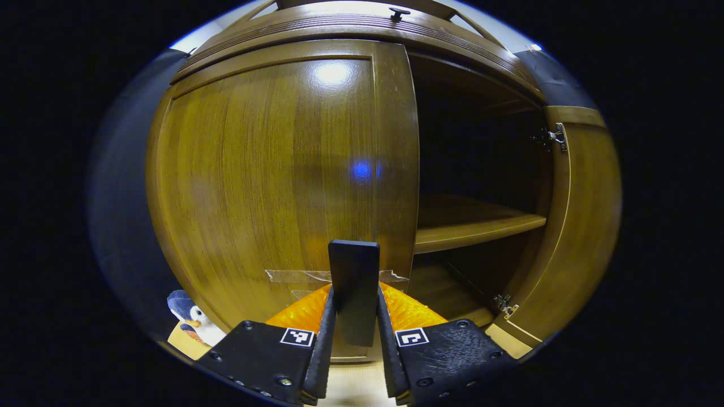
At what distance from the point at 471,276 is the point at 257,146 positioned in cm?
52.3

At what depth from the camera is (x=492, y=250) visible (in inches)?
12.37

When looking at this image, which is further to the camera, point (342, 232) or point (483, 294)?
point (483, 294)

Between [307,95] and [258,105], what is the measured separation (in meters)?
0.037

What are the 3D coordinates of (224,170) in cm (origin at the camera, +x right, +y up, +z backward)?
(-10.0, 2.9, -10.4)

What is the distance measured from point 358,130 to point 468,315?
45.7 centimetres

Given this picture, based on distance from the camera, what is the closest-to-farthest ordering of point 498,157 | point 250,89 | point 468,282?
1. point 250,89
2. point 498,157
3. point 468,282

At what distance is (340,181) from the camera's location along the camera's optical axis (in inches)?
4.62

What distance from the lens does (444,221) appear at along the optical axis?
19.4 centimetres

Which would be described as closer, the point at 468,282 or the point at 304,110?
the point at 304,110

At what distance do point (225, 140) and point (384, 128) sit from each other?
0.378 feet

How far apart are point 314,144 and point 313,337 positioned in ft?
0.411

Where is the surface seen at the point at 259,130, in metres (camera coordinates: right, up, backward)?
(-0.070, 0.060, -0.101)

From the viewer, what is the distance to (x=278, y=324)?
2.83 inches

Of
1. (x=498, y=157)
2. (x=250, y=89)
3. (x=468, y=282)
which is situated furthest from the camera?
(x=468, y=282)

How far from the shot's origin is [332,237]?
0.127 metres

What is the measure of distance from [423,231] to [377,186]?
8.2 cm

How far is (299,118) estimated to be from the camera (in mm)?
104

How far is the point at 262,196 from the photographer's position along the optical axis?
0.116m

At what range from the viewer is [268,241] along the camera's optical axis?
0.413 ft

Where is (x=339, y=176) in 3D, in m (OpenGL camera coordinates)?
(-0.014, 0.022, -0.117)

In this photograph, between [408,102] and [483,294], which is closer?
[408,102]

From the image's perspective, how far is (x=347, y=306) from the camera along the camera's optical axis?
0.108 m
